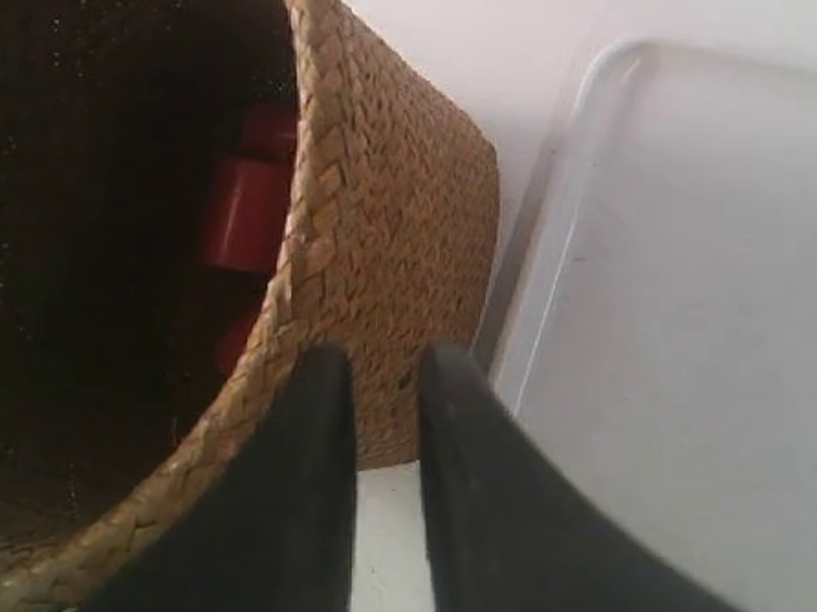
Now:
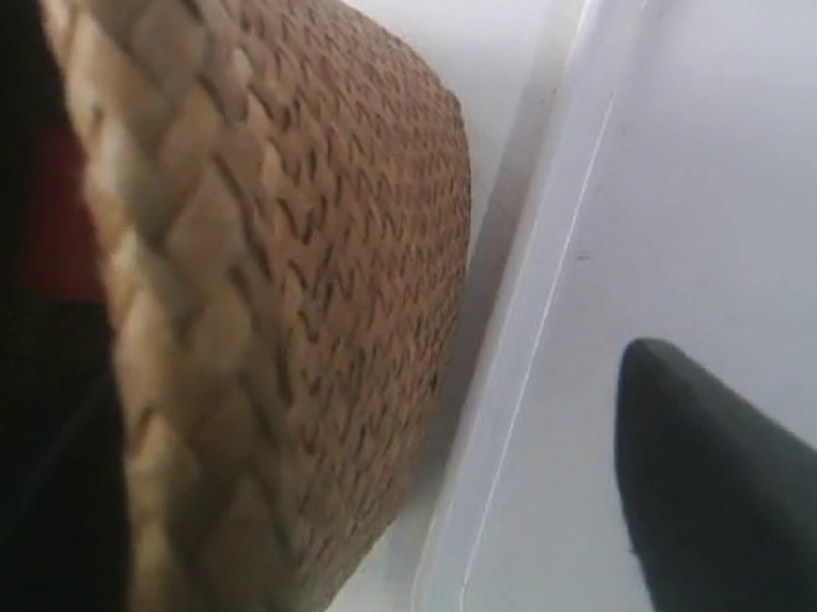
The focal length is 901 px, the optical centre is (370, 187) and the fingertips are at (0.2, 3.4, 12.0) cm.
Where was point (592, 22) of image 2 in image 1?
[584, 99]
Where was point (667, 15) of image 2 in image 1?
[633, 94]
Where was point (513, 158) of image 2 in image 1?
[532, 194]
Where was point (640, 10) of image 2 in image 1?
[614, 91]
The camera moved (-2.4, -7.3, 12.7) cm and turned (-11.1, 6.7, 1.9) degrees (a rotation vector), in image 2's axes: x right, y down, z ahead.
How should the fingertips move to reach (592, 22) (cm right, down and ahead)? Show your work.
Match in image 1: (584, 99)
Lens distortion: small
Corrected for the turn = (584, 99) rotated by (11.1, -6.7, -1.9) degrees = (475, -85)
Parallax in x = 475 - 592 = -117 px
Pixels from centre = 475 - 370 = 105 px
Depth = (focal length · move right - pixels from centre · move ahead) / parallax = (901 · (-2.4) - 105 · 12.7) / (-117) = (-2162.4 - 1333.5) / (-117) = -3495.9 / (-117) = 29.9 cm
Right of the camera = (x - centre x) · depth / focal length = (592 - 370) · 29.9 / 901 = 7.4 cm
Down from the camera = (y - centre y) · depth / focal length = (22 - 187) · 29.9 / 901 = -5.5 cm
From the fingertips = (right, down, depth) - fingertips = (7.4, -5.5, 29.9) - (0.2, 3.4, 12.0) = (7.2, -8.9, 17.9) cm
Would closing now pinch that exact spot? no
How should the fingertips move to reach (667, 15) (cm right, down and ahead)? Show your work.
Match in image 1: (633, 94)
Lens distortion: small
Corrected for the turn = (633, 94) rotated by (11.1, -6.7, -1.9) degrees = (524, -91)
Parallax in x = 524 - 667 = -143 px
Pixels from centre = 524 - 370 = 154 px
Depth = (focal length · move right - pixels from centre · move ahead) / parallax = (901 · (-2.4) - 154 · 12.7) / (-143) = (-2162.4 - 1955.8) / (-143) = -4118.2 / (-143) = 28.8 cm
Right of the camera = (x - centre x) · depth / focal length = (667 - 370) · 28.8 / 901 = 9.5 cm
Down from the camera = (y - centre y) · depth / focal length = (15 - 187) · 28.8 / 901 = -5.5 cm
From the fingertips = (right, down, depth) - fingertips = (9.5, -5.5, 28.8) - (0.2, 3.4, 12.0) = (9.3, -8.9, 16.8) cm
Would closing now pinch that exact spot? no
